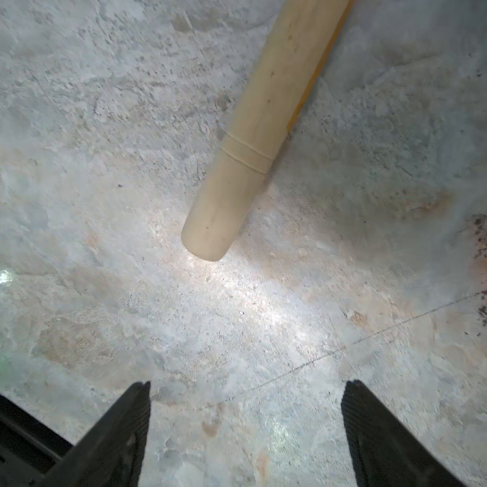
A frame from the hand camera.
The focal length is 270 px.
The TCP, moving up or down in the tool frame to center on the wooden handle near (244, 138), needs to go 2.9 inches up.
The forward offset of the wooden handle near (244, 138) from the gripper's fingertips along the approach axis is 1.8 inches.
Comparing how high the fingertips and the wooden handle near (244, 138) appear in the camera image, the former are lower.
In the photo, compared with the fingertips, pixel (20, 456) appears lower.
